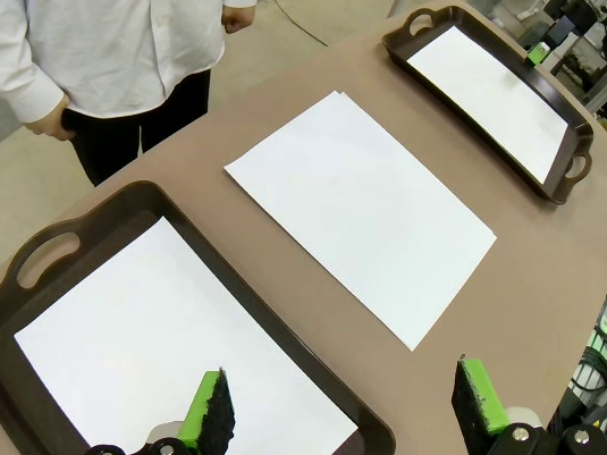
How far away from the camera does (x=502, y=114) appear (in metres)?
0.628

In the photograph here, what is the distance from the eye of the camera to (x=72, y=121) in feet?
1.944

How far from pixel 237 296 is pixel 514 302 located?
1.161 ft

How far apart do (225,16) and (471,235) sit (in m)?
0.537

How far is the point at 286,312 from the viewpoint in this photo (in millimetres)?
418

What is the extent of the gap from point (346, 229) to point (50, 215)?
125.5 centimetres

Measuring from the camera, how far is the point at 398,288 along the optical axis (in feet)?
1.500

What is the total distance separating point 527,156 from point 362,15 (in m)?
1.871

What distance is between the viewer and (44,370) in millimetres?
331

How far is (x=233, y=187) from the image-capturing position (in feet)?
1.526

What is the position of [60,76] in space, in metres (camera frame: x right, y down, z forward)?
(-0.359, -0.225, 0.504)

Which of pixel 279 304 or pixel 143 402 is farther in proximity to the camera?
pixel 279 304

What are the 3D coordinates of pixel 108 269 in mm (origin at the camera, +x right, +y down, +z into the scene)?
(-202, 42, 391)

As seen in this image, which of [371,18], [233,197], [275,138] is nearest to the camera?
[233,197]

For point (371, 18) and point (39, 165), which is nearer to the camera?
point (39, 165)

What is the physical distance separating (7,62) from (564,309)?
0.838 meters

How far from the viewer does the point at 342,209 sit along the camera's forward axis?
0.484m

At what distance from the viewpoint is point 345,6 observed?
212.3cm

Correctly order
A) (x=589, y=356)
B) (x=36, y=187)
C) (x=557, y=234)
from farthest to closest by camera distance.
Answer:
(x=36, y=187) → (x=589, y=356) → (x=557, y=234)

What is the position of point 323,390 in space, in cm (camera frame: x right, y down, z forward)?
(1.9, 16.2, 38.5)

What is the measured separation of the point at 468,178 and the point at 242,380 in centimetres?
40.8

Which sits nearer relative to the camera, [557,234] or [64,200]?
[557,234]

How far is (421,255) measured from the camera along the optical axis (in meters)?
0.481
